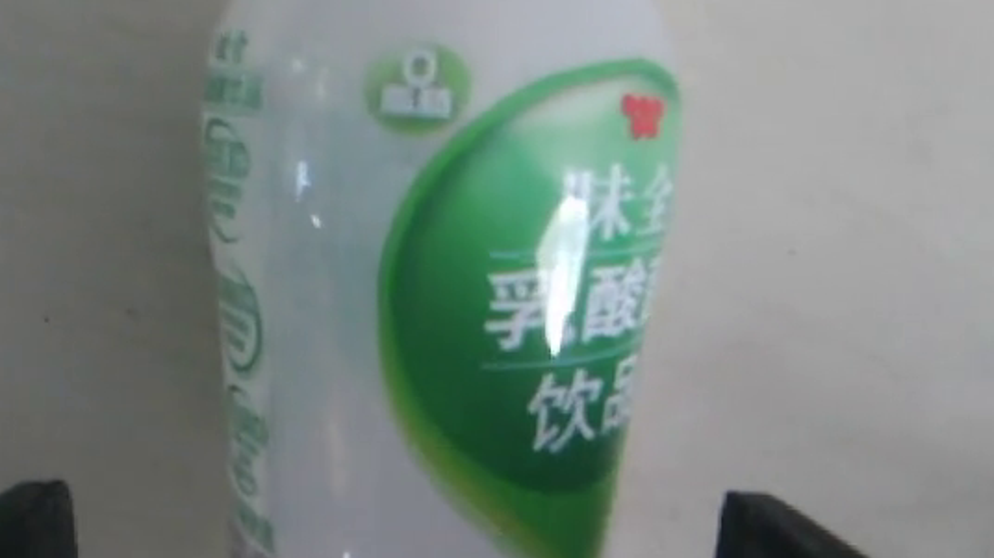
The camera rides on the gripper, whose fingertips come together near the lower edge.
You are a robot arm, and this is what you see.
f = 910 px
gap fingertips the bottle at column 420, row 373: 1 in
